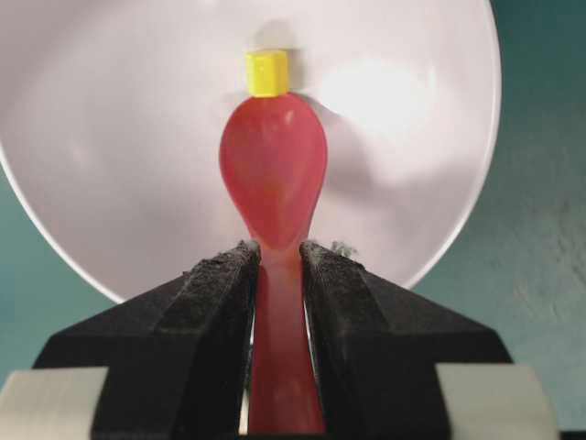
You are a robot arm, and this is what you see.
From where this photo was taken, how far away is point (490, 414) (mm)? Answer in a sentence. Point (490, 414) appears at a camera distance of 69 mm.
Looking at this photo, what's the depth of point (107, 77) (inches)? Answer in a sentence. Looking through the camera, point (107, 77) is about 8.2 in away.
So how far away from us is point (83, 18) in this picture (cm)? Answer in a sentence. In camera coordinates, point (83, 18) has a depth of 19.4 cm.
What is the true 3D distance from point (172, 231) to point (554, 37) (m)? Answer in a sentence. distance from point (172, 231) to point (554, 37) is roughly 0.152 m
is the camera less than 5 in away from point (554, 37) nope
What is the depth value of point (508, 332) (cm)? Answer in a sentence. From the lens, point (508, 332) is about 26.7 cm away.
